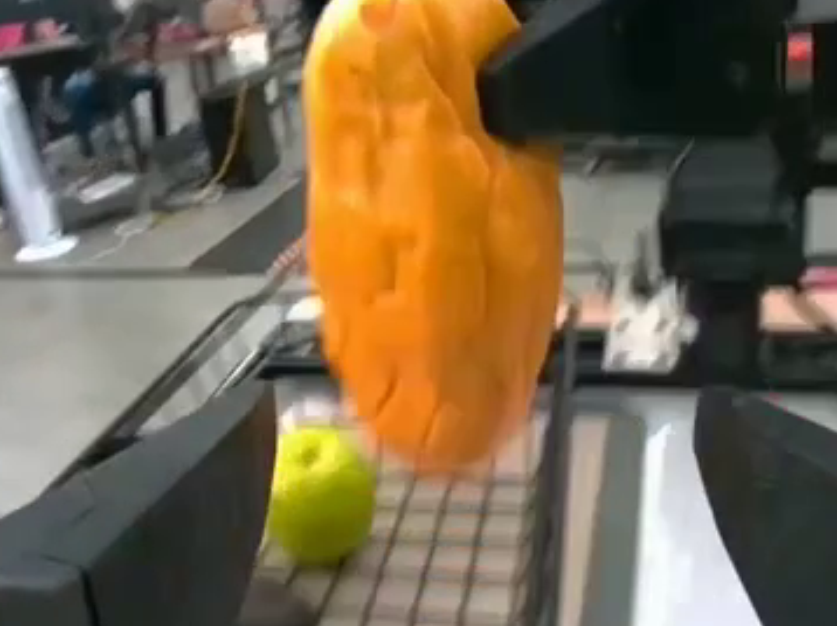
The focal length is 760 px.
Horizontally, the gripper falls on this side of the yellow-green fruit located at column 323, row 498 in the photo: right
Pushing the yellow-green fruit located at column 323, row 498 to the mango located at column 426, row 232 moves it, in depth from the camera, closer
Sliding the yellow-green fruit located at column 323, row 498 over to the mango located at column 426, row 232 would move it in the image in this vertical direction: up.
